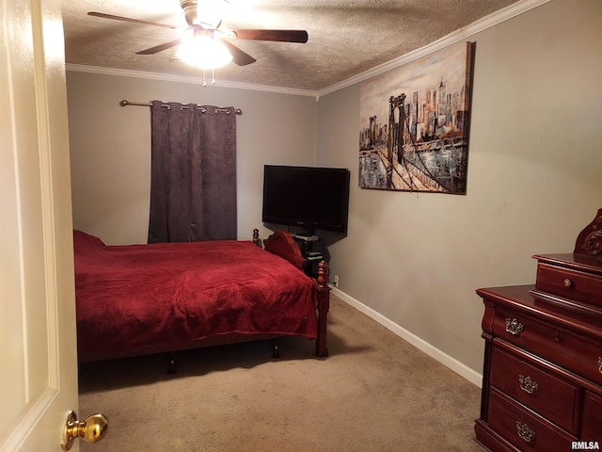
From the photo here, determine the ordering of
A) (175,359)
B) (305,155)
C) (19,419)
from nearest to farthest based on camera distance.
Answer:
(19,419)
(175,359)
(305,155)

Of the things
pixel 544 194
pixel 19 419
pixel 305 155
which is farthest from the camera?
pixel 305 155

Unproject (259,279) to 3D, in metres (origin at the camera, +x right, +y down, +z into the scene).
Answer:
(-0.31, 0.40, 2.97)

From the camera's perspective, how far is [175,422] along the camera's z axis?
2.29m

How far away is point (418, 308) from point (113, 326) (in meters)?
2.34

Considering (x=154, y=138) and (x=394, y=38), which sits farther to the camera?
(x=154, y=138)

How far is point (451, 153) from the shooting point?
2898 millimetres

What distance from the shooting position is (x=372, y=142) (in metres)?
3.87

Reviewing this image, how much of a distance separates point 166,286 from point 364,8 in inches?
88.6

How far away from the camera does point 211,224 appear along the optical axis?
4613 mm

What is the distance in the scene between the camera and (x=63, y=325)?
2.58ft

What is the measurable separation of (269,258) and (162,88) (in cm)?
230

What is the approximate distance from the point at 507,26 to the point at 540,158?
883 mm

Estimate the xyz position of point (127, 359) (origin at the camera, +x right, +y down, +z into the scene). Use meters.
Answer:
(-1.33, 1.02, 3.04)

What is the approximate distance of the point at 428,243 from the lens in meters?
3.23

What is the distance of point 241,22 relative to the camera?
279 centimetres

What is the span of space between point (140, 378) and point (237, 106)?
3139 mm

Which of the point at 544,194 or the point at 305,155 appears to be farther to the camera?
the point at 305,155

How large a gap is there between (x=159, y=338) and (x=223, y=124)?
107 inches

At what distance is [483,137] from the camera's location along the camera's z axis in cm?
268

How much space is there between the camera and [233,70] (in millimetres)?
4035

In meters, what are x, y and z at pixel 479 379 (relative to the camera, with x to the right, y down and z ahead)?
(1.23, 1.06, 2.75)
